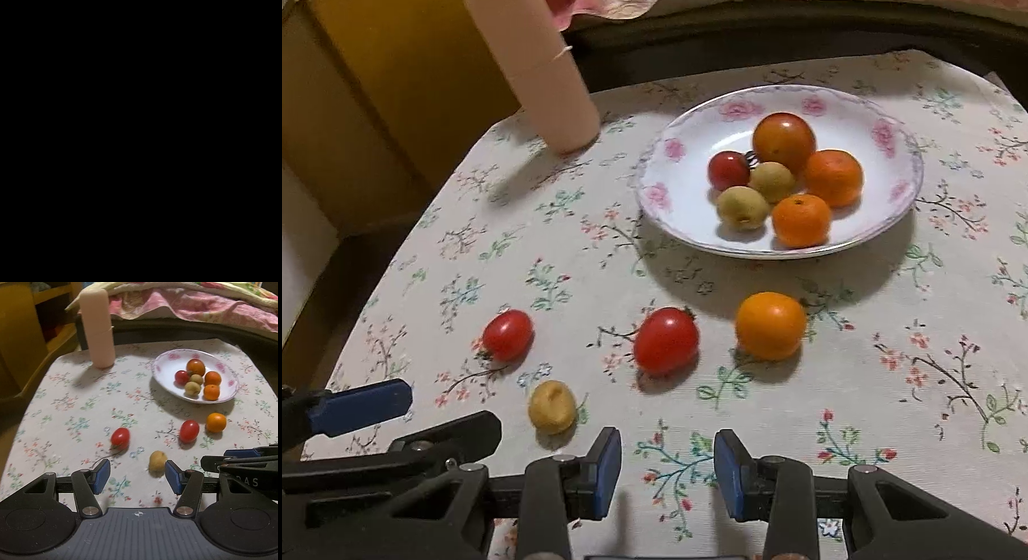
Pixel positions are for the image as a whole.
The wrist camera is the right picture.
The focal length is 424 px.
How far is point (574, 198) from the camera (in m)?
0.327
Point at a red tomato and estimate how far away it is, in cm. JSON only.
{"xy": [666, 341], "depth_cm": 20.4}
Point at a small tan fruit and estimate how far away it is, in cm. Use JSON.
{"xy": [552, 407], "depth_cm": 20.5}
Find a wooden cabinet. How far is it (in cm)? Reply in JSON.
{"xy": [350, 73], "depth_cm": 43.4}
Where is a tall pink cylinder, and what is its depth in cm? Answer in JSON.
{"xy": [532, 61], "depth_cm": 28.2}
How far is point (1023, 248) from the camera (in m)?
0.187
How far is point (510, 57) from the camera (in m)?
0.275
